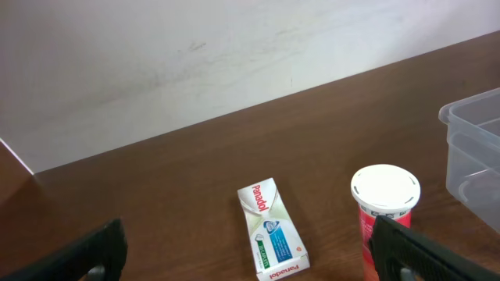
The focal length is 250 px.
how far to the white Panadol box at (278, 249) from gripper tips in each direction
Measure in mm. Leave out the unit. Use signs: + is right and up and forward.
[+27, -132, +105]

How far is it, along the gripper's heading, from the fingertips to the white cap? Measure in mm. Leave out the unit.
47

